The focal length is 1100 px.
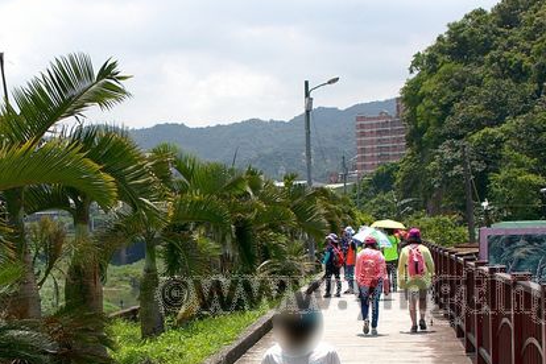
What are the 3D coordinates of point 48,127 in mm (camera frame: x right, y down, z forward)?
(-2578, -634, 12496)

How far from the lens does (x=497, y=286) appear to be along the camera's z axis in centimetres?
1072

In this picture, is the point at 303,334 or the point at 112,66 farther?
the point at 112,66

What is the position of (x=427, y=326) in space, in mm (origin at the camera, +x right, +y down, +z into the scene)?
(2531, 2387, 18342)

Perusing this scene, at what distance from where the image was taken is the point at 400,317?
20.7 m

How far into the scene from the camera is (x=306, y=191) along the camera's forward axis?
1333 inches

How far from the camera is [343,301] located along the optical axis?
80.5ft

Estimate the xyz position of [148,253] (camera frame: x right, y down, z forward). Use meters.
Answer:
(-2.06, 1.19, 18.10)

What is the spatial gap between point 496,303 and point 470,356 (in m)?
3.53

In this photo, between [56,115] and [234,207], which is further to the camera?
[234,207]

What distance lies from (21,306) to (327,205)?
87.0 ft

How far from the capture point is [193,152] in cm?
2241

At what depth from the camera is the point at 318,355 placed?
17.1 feet

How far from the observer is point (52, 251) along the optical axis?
46.7 ft

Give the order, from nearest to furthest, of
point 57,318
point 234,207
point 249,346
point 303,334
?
point 303,334 → point 57,318 → point 249,346 → point 234,207

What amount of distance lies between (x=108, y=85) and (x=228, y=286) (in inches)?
453

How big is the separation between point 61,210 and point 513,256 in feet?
21.8

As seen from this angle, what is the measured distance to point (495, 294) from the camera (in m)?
11.0

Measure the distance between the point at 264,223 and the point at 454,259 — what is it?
9349 mm

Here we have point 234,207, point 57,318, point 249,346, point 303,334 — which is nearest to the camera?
point 303,334

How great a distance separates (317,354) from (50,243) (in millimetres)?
9489

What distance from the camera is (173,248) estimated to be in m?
19.2
